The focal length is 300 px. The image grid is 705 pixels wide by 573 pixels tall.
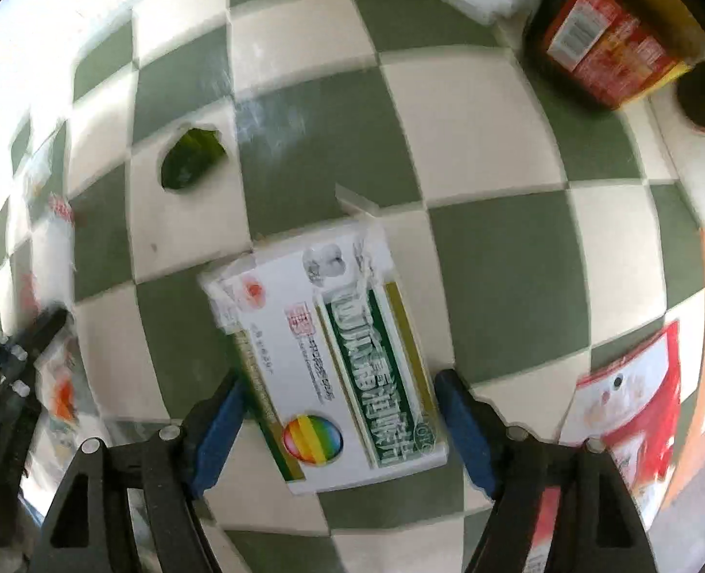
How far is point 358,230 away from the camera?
0.316ft

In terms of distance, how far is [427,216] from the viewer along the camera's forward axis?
0.358 feet

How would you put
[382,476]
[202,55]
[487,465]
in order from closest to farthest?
[487,465] → [382,476] → [202,55]

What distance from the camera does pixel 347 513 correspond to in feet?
0.371

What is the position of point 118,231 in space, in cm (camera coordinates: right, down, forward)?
(-12.5, -3.1, 12.2)

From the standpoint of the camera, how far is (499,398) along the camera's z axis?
0.109m

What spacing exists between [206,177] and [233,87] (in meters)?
0.049

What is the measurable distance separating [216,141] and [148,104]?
0.228 ft

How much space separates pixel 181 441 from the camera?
0.209 ft

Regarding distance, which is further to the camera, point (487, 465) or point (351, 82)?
point (351, 82)

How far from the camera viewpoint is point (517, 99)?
10.4 centimetres

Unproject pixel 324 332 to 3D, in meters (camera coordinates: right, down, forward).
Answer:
(-0.009, 0.015, 0.094)

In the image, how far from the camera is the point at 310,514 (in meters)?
0.115

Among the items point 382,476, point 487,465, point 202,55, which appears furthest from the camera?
point 202,55

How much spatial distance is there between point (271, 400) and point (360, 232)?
0.064 meters

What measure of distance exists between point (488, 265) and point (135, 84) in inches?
9.04

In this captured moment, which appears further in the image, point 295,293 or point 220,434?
point 295,293

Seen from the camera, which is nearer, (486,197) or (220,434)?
(220,434)

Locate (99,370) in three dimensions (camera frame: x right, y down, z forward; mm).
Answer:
(-149, 49, 125)

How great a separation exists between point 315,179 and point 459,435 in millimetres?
105

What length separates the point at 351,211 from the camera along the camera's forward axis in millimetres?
112

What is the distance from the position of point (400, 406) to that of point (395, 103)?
11.8 centimetres

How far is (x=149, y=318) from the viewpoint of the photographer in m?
0.120
